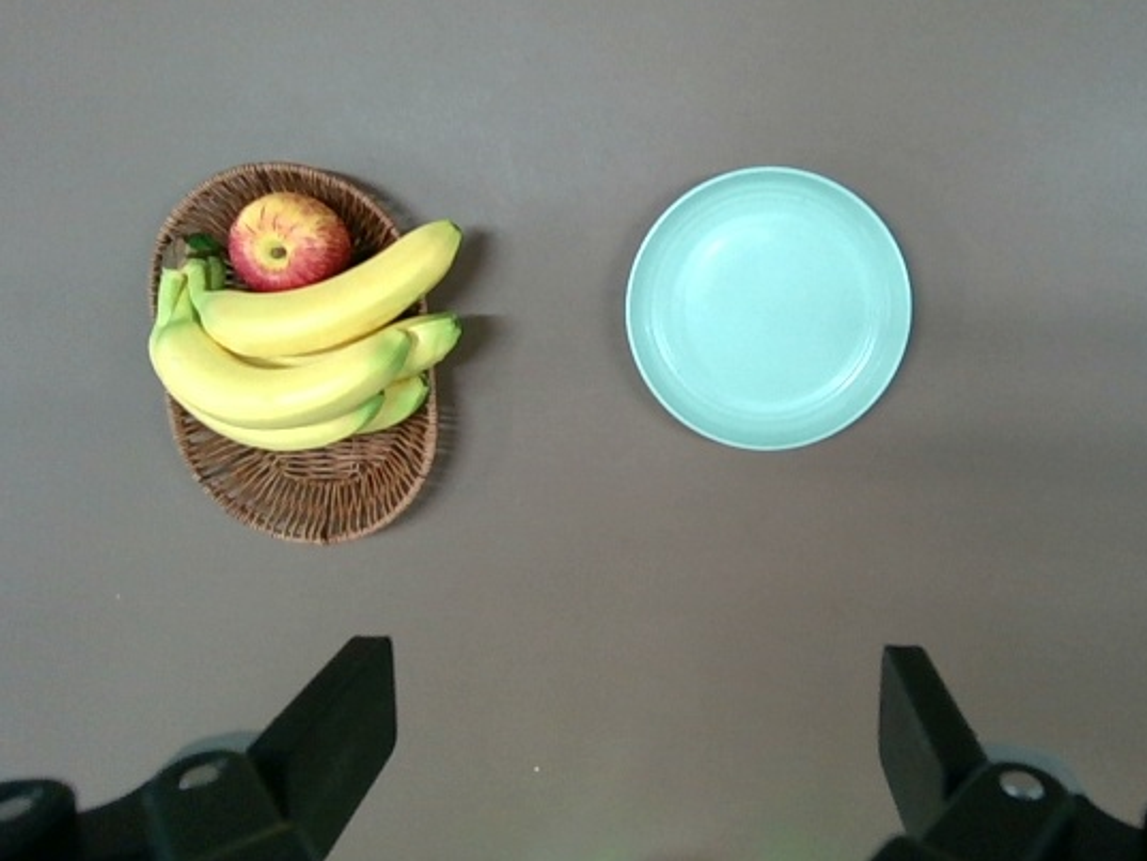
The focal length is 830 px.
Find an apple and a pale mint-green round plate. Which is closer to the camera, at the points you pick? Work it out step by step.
Apple: pixel (287, 240), depth ≈ 53.9 cm
Pale mint-green round plate: pixel (772, 285), depth ≈ 59.6 cm
Compare the depths: 53.9 < 59.6
Closer to the camera: apple
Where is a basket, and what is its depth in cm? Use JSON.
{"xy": [338, 492], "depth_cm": 63.5}
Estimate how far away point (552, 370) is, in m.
0.620
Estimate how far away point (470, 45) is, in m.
0.577
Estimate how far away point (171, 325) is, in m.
0.540
